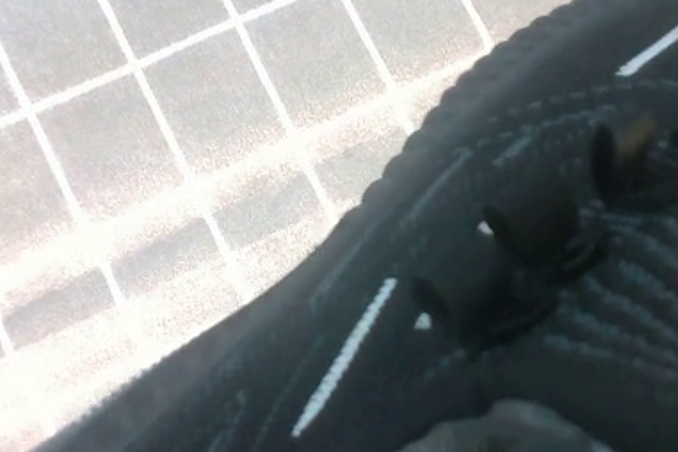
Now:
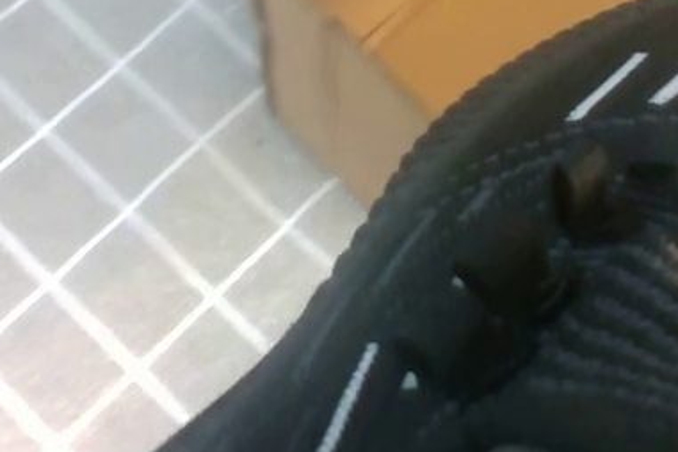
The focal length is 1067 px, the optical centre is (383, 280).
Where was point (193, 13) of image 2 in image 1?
out of view
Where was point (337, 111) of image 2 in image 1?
out of view
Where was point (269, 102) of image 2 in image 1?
out of view
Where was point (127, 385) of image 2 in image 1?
out of view
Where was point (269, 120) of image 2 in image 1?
out of view
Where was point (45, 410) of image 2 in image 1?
out of view
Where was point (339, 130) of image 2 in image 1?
out of view
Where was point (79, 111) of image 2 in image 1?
out of view
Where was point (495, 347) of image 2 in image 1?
moved
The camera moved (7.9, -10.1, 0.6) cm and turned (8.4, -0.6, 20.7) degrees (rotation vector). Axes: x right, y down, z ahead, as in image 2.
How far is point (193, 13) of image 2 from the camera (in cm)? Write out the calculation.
In image 1: out of view, so can't triangulate
Depth by eye ≈ 44.1 cm
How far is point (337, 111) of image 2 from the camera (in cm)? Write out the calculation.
In image 1: out of view, so can't triangulate
Depth by eye ≈ 35.3 cm
